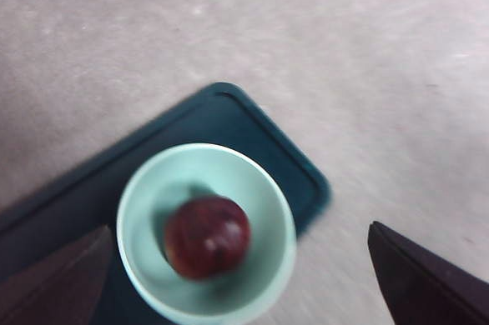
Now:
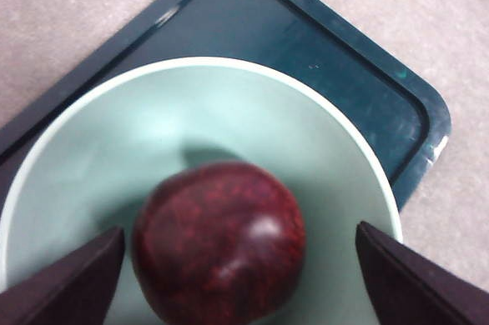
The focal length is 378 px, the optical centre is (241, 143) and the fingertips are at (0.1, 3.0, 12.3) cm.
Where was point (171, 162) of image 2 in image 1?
[181, 193]
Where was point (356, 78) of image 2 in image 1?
[285, 164]
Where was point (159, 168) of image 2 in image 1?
[175, 195]
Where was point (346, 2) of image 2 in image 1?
[285, 121]
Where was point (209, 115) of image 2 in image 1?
[207, 172]
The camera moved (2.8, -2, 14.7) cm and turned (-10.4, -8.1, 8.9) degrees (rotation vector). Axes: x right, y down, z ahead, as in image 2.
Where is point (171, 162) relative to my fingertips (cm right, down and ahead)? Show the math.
Match in image 1: (181, 193)
Lens distortion: small
Corrected for the turn = (181, 193) rotated by (10.4, 8.1, -8.9) degrees = (238, 128)
Shift in x = 238 - 171 = 67 px
Pixels from centre = 238 - 241 = -3 px
Depth = (focal length · move right - pixels from centre · move ahead) / shift = (378 · 2.8 - (-3) · 14.7) / 67 = (1058.4 - (-44.1)) / 67 = 1102.5 / 67 = 16.5 cm
Right of the camera = (x - centre x) · depth / focal length = (171 - 241) · 16.5 / 378 = -3.1 cm
Down from the camera = (y - centre y) · depth / focal length = (162 - 143) · 16.5 / 378 = 0.8 cm
From the fingertips = (right, down, depth) - fingertips = (-3.1, 0.8, 16.5) - (0.1, 3.0, 12.3) = (-3.2, -2.2, 4.2) cm
Would closing now pinch that exact spot? no
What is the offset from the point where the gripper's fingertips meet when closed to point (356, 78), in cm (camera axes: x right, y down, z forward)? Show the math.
Match in image 1: (285, 164)
Lens distortion: small, but there's too little parallax to triangulate reliably
Depth by eye ≈ 20.6 cm
Right of the camera = (x - centre x) · depth / focal length = (356 - 241) · 20.6 / 378 = 6.3 cm
Down from the camera = (y - centre y) · depth / focal length = (78 - 143) · 20.6 / 378 = -3.5 cm
From the fingertips = (right, down, depth) - fingertips = (6.3, -3.5, 20.6) - (0.1, 3.0, 12.3) = (6.2, -6.5, 8.3) cm
Would closing now pinch that exact spot? no
